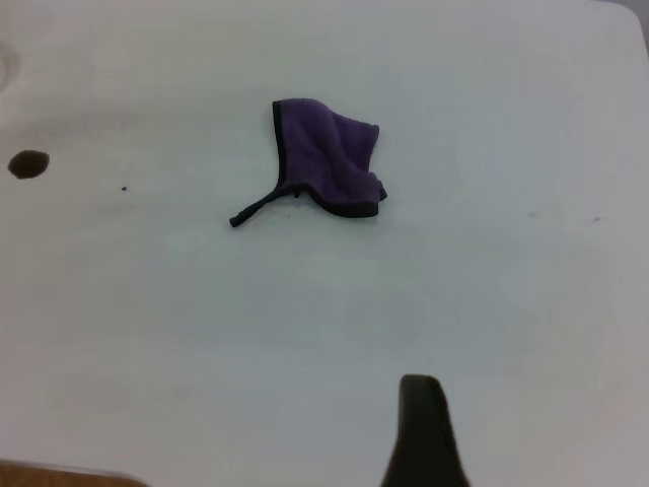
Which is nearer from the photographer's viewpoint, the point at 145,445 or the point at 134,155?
the point at 145,445

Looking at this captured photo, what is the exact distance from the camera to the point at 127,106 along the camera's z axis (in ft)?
2.016

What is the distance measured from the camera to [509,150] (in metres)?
0.597

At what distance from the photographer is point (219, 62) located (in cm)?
64.8

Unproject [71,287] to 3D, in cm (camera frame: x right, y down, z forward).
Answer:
(-20.5, 3.2, 51.4)

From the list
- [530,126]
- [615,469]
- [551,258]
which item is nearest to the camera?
[615,469]

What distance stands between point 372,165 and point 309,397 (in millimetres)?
231

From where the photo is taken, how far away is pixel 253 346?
491 millimetres

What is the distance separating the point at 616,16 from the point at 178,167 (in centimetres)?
51.3

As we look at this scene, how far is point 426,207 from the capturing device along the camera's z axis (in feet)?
1.844

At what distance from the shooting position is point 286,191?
0.555m

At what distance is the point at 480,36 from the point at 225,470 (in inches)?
20.27

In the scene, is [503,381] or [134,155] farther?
[134,155]

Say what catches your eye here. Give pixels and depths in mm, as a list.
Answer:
- coffee stain [29, 163]: 577 mm
- table [305, 336]: 496 mm
- purple rag [327, 158]: 572 mm

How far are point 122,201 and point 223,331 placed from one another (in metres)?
0.160

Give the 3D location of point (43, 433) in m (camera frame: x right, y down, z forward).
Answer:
(-0.202, 0.135, 0.455)

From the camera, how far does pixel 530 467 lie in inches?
17.72

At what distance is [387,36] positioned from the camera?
26.51 inches
